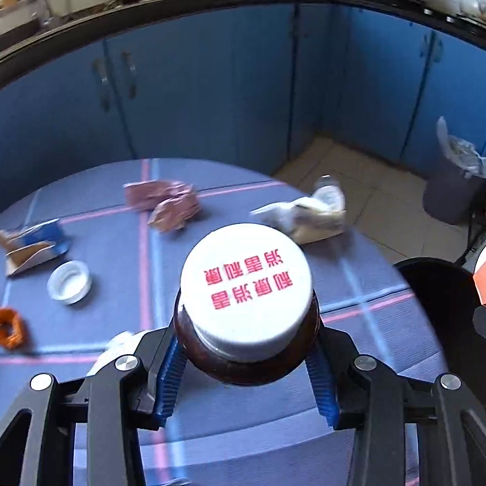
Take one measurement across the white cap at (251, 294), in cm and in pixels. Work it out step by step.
Real span ≈ 2.9 cm
Edges: (186, 259), (301, 321)
Span in the image = √((301 − 186)² + (321 − 259)²) = 131 px
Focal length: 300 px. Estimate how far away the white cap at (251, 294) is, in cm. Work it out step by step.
Distance from the camera = focal length × real span ÷ span in the image = 300 × 2.9 ÷ 131 = 6.6 cm
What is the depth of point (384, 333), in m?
0.205
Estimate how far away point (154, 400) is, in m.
0.065
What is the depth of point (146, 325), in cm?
21.5
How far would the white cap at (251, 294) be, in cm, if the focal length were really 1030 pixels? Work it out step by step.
Distance from the camera = focal length × real span ÷ span in the image = 1030 × 2.9 ÷ 131 = 22.8 cm
